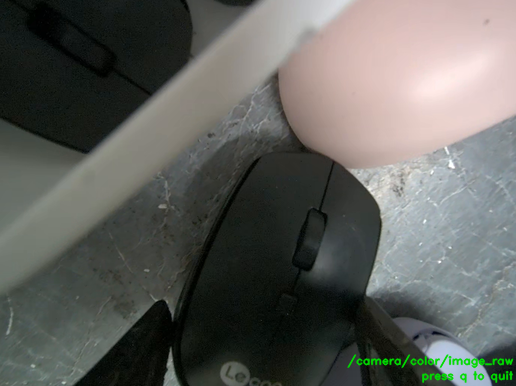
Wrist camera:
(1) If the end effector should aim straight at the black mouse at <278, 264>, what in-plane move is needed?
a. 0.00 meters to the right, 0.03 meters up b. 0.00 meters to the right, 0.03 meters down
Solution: a
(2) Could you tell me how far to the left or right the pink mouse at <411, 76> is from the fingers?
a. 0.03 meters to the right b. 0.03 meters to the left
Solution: a
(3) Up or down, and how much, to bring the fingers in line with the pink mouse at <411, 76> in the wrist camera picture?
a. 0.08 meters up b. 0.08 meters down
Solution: a
